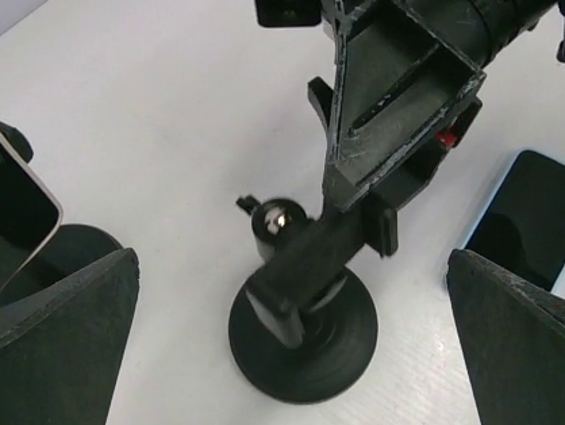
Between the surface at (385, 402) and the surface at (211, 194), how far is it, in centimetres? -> 22.4
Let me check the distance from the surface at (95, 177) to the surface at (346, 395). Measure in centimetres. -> 29.4
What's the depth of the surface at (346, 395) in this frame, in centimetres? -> 38.0
